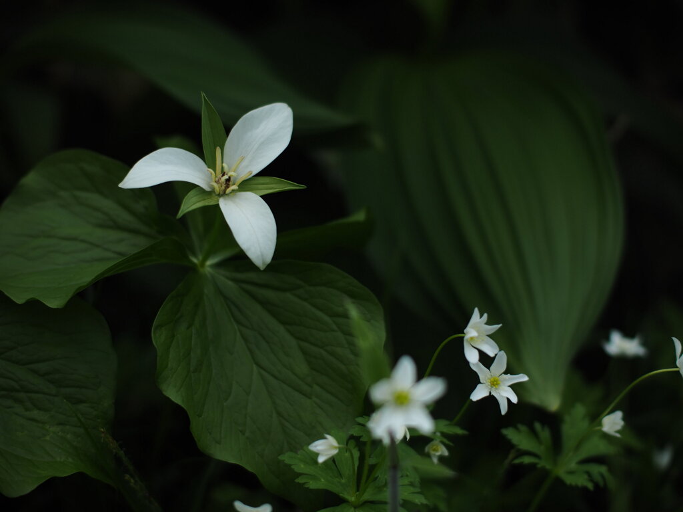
farther target (the green leaflet at pixel x=489, y=202, the flower center at pixel x=226, y=175):
the green leaflet
distance between the green leaflet at pixel x=489, y=202 and the flower center at pixel x=226, y=175:
188 mm
nearer item, the green sepal at pixel x=211, y=133 vs pixel x=539, y=153:
the green sepal at pixel x=211, y=133
est. distance the white petal at pixel x=168, y=169 to the green sepal at pixel x=211, y=133:
31 mm
far object pixel x=498, y=281 vs pixel x=217, y=323:
pixel x=498, y=281
farther object (the white petal at pixel x=168, y=169 | pixel x=501, y=327):
pixel x=501, y=327
pixel x=217, y=323 to pixel x=498, y=281 straight line:
159 mm
